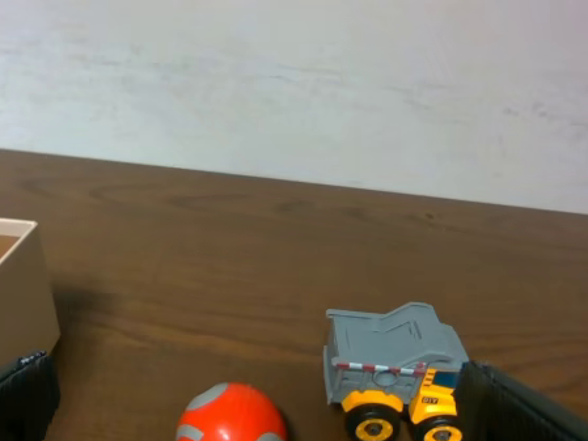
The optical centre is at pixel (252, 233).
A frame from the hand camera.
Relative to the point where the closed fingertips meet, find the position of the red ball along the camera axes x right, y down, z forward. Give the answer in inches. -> (-0.4, 2.4, 4.5)
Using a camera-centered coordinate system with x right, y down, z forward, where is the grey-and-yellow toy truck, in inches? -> (3.3, 2.8, 9.7)
